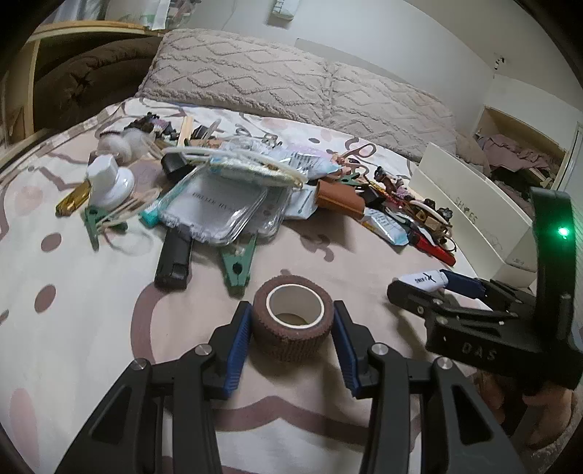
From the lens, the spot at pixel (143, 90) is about 46.0 cm away.
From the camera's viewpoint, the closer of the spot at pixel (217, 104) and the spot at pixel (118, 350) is the spot at pixel (118, 350).
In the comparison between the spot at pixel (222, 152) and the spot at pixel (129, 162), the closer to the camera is the spot at pixel (222, 152).
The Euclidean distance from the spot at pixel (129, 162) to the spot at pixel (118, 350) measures 22.0 cm.
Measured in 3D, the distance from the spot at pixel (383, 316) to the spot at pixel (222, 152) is 18.1 cm.
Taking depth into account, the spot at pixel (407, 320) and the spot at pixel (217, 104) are 70.9 cm apart.
